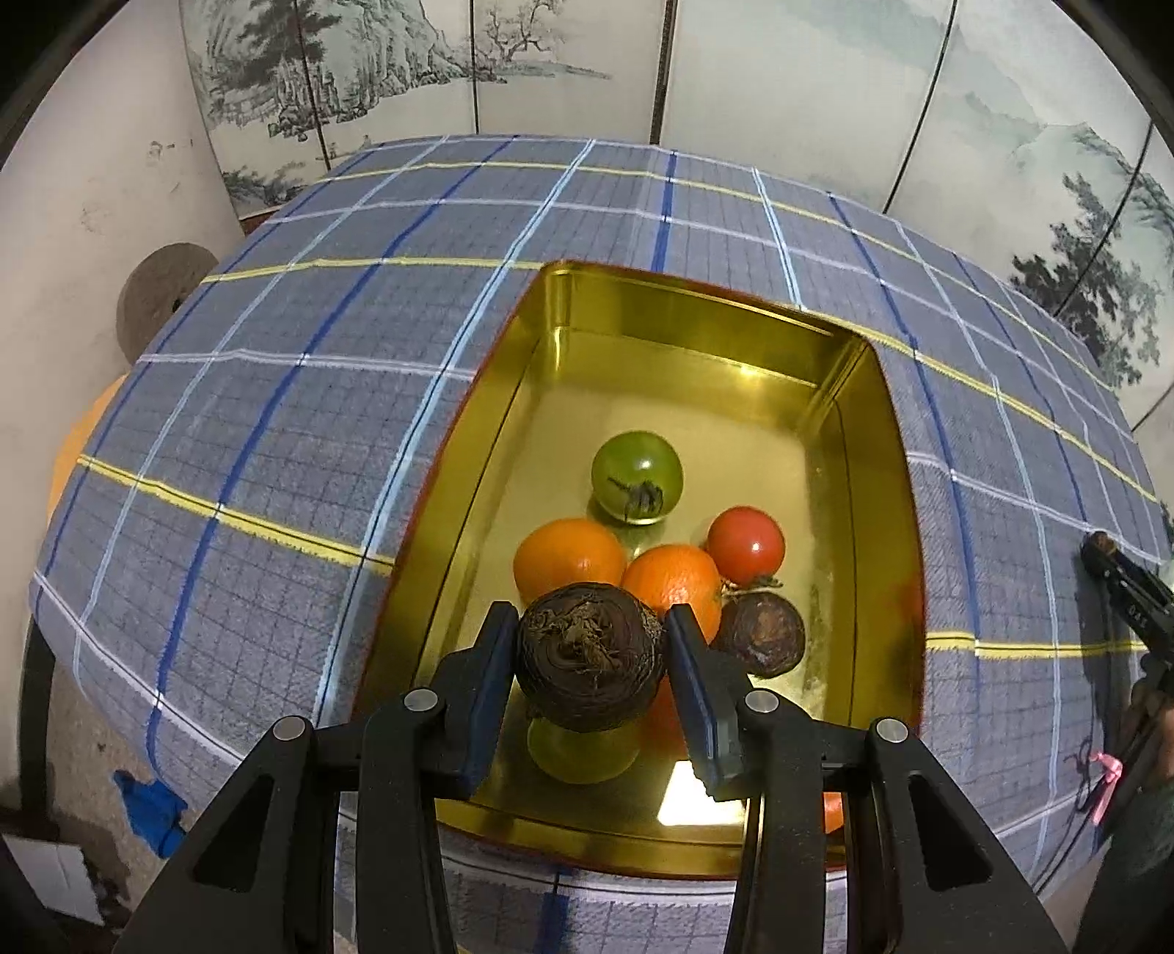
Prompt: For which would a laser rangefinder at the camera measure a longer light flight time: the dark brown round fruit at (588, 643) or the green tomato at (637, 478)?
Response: The green tomato.

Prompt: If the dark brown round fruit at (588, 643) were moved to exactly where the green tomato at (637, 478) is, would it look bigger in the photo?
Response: No.

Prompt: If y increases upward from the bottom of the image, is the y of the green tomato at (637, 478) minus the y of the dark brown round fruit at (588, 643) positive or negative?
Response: Positive.

